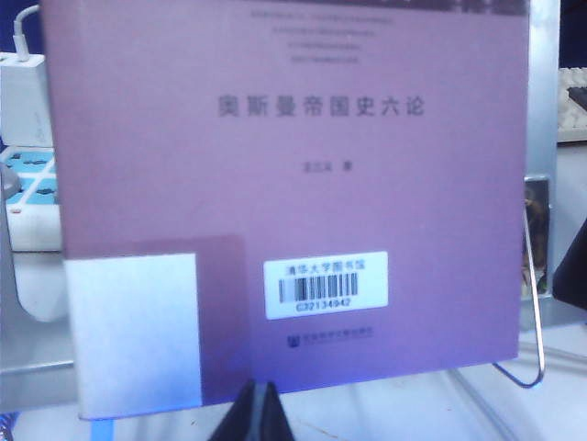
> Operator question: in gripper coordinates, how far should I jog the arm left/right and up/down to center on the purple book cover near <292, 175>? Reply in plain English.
The alignment correction needed for the purple book cover near <292, 175> in the end effector's frame is 6 millimeters right and 31 millimeters up.
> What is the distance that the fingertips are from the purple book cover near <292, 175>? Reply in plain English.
Measured at the fingertips, my distance to the purple book cover near <292, 175> is 61 millimeters.
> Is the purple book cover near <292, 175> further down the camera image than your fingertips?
No.
